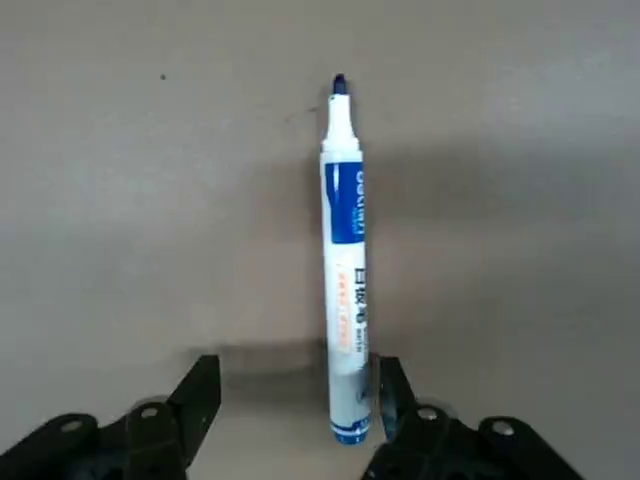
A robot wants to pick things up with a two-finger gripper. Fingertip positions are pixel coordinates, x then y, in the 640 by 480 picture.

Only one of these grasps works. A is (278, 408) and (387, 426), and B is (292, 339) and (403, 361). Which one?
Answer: B

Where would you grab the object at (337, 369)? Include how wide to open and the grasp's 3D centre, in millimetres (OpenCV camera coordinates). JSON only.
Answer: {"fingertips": [[296, 269], [394, 266]], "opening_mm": 37, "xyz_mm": [9, 8, 145]}

